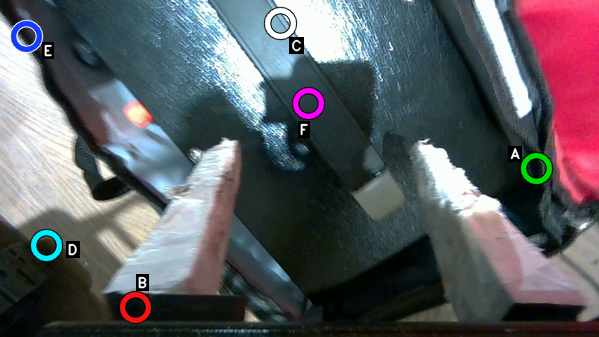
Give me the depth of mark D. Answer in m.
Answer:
approximately 0.360 metres
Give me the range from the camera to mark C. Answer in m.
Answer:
approximately 0.139 metres
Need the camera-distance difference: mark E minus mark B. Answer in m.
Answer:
approximately 0.082 metres
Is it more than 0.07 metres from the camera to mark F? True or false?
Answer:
true
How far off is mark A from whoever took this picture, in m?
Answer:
approximately 0.181 metres
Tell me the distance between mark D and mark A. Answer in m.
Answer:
approximately 0.493 metres
